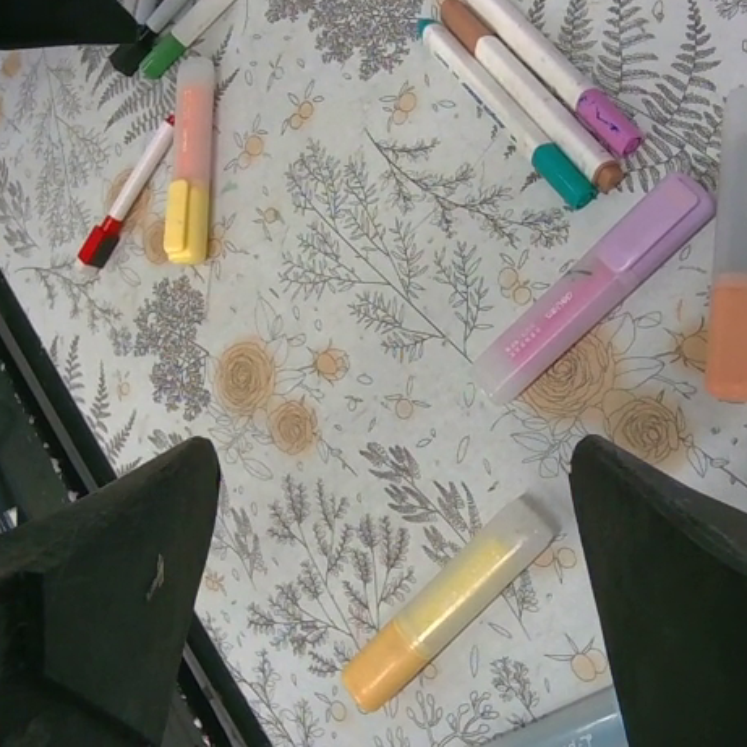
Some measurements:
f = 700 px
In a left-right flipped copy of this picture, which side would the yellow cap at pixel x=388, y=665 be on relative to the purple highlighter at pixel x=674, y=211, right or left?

right

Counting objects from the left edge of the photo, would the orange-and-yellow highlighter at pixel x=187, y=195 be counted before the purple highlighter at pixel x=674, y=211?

yes

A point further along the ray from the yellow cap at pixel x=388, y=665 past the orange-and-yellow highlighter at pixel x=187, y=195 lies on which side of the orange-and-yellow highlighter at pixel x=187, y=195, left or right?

left

